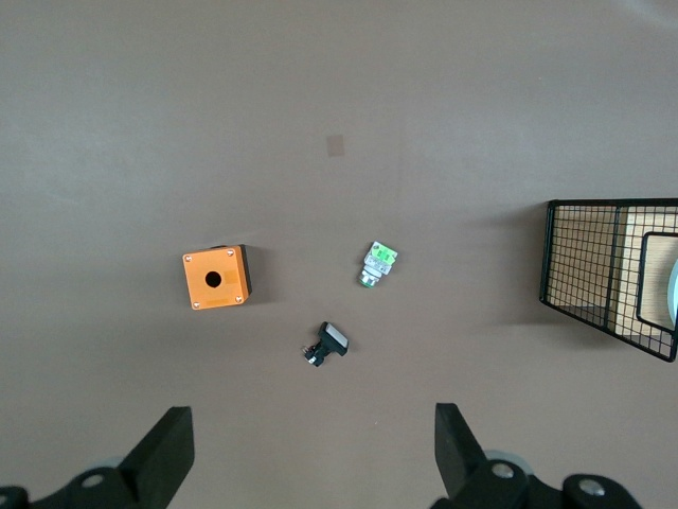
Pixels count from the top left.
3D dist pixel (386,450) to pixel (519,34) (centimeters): 65.8
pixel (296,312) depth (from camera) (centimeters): 62.4
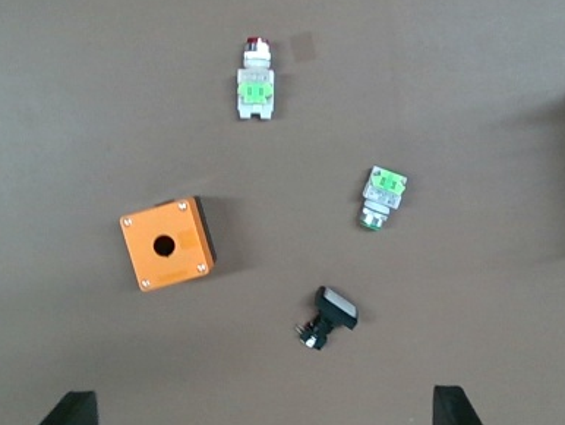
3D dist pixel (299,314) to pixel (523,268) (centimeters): 25.5
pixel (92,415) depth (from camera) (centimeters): 15.2
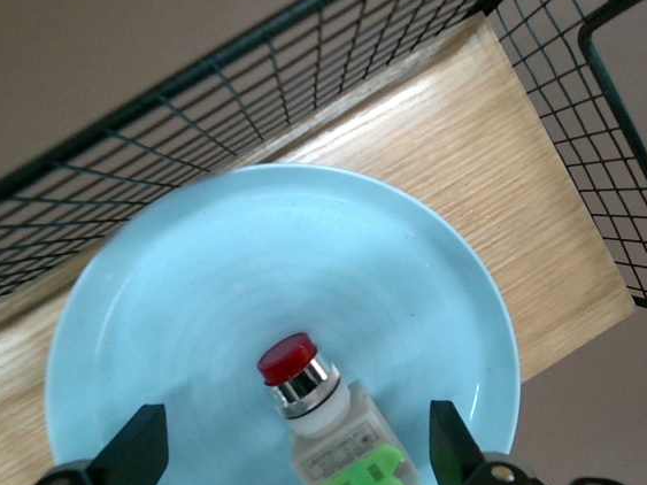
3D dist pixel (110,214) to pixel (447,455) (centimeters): 13.6
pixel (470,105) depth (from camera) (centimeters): 19.0
